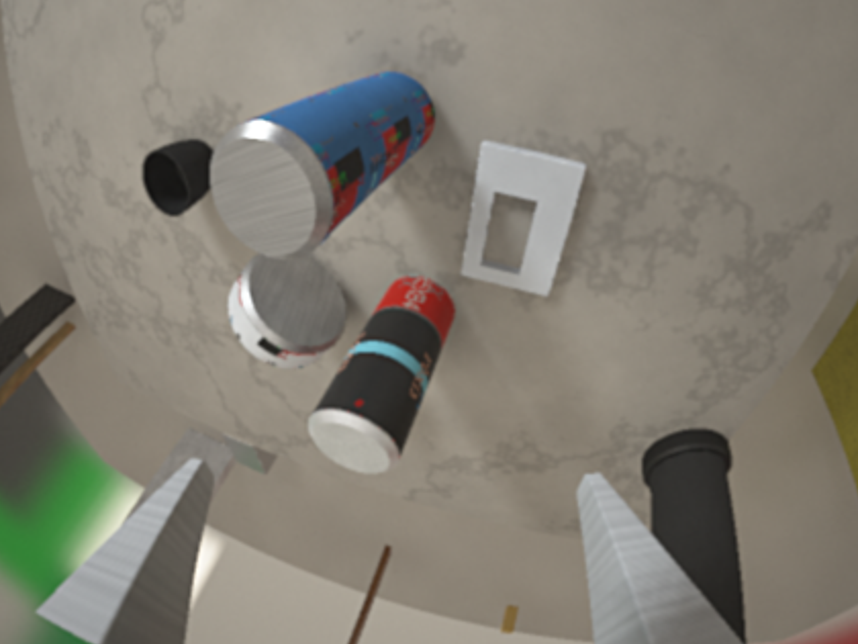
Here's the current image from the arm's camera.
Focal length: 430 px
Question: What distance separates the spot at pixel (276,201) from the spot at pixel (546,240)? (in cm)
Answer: 16.9

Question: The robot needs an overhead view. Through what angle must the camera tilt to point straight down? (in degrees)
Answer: 42

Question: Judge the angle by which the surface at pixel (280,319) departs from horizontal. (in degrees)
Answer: 90

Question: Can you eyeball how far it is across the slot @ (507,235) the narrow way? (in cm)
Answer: 2.6

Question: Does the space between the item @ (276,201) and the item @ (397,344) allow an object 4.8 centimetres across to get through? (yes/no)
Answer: Yes

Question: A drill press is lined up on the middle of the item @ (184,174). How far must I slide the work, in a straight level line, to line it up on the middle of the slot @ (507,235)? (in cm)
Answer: 24.5

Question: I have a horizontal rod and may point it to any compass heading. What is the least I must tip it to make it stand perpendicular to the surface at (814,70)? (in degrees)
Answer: 90

